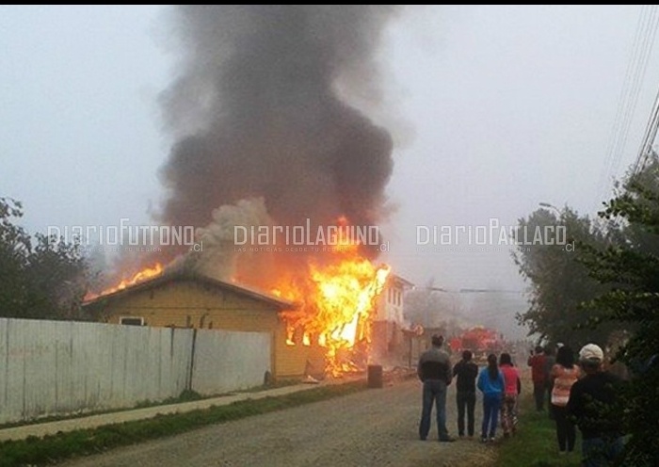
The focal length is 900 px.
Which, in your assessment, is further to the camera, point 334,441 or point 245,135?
point 245,135

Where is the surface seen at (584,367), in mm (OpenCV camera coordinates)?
(2447, 1289, 8695)

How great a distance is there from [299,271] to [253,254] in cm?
224

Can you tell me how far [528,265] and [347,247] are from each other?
7.78m

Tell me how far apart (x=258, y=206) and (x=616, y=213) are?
33578mm

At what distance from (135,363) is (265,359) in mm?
10558

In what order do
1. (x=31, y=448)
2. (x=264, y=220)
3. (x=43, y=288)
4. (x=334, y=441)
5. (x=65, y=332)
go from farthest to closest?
(x=264, y=220) → (x=43, y=288) → (x=65, y=332) → (x=334, y=441) → (x=31, y=448)

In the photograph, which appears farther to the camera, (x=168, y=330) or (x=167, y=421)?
(x=168, y=330)

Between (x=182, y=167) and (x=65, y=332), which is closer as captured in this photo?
(x=65, y=332)

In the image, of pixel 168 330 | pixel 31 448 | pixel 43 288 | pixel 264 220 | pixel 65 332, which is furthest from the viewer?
pixel 264 220

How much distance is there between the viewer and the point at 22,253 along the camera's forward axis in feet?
105

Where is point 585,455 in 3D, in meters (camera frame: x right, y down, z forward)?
(1.86, 1.61, 6.59)

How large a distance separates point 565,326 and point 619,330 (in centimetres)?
134

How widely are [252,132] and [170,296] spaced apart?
829cm

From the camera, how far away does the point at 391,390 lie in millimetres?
30109

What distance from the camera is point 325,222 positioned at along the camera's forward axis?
39.1m

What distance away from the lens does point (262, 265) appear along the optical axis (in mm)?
39344

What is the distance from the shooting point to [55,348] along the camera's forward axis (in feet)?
57.1

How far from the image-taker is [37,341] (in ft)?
54.9

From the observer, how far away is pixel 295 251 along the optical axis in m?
38.3

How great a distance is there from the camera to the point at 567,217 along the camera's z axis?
27219 millimetres

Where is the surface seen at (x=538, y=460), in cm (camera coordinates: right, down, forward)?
(269, 294, 1169)

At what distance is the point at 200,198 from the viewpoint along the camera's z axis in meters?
39.5
